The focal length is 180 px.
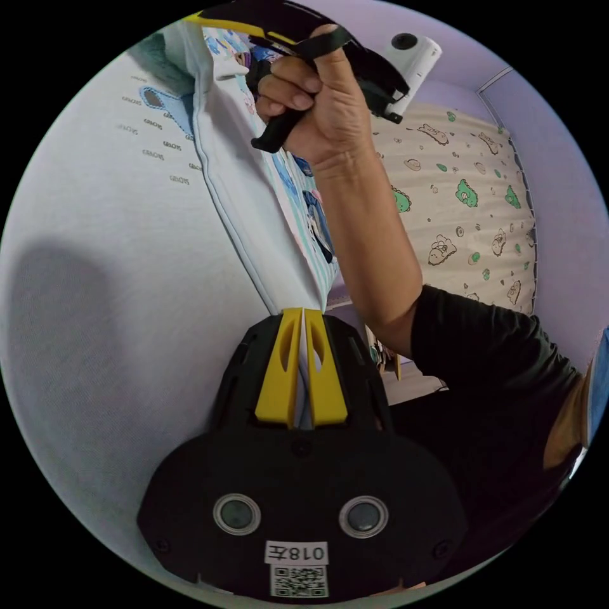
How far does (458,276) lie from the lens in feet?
4.032

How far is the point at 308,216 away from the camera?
0.816 meters

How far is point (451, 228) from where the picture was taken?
1083 millimetres

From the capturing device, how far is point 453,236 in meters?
1.104

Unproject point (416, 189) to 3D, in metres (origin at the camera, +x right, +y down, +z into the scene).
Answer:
(0.840, -0.915, 1.024)

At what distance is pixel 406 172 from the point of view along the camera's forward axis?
976 mm

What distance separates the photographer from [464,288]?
4.134 ft

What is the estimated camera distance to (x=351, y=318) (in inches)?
49.32

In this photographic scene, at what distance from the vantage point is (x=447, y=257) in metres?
1.190

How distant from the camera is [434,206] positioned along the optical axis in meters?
1.046
